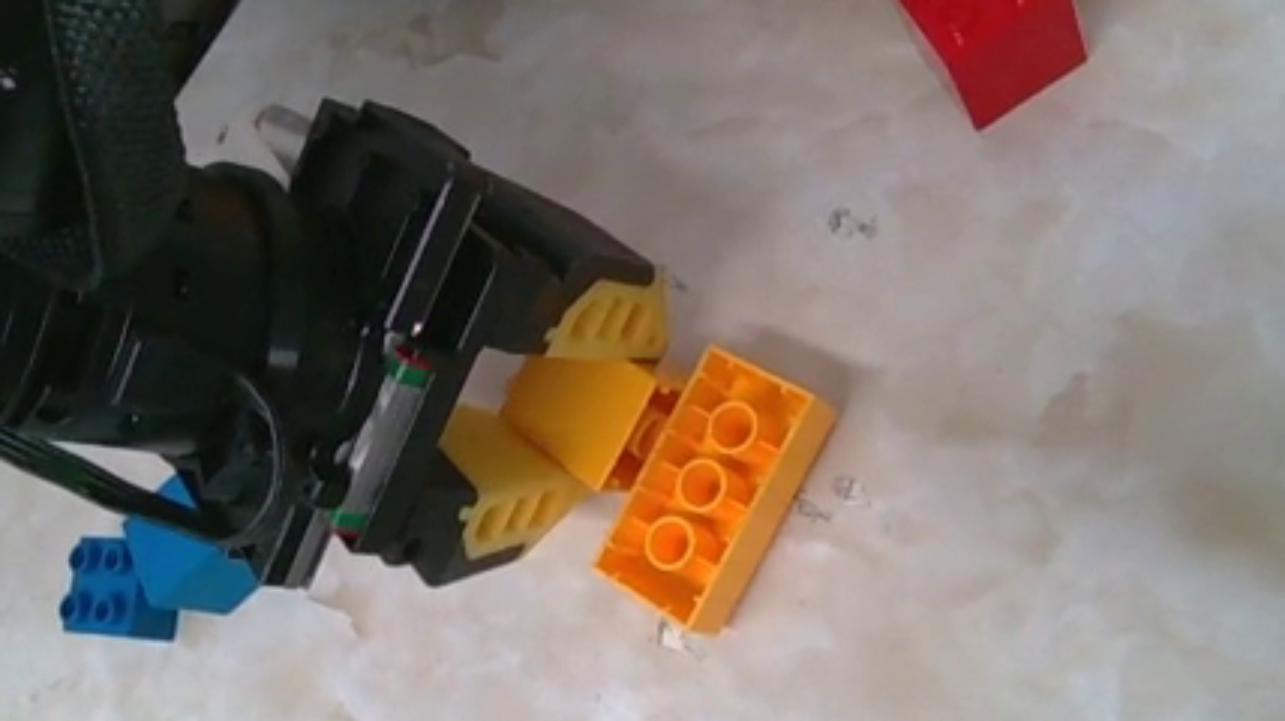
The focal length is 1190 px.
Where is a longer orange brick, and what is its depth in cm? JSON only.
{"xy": [710, 488], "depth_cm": 29.8}
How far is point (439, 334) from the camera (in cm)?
23.4
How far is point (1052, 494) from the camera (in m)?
0.27
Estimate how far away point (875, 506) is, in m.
0.29
